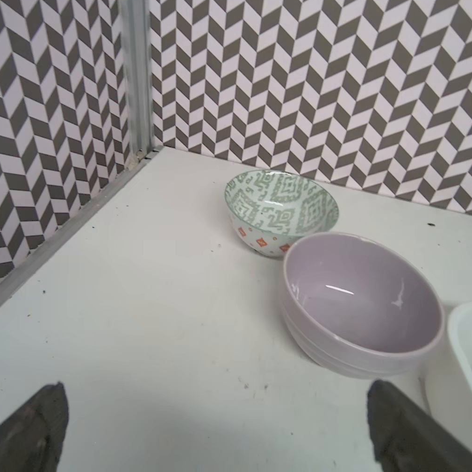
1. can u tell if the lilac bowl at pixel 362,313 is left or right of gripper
Right
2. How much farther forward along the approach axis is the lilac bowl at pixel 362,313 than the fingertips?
Approximately 15.7 cm
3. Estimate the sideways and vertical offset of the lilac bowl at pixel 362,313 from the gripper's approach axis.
14.7 cm right / 11.9 cm down
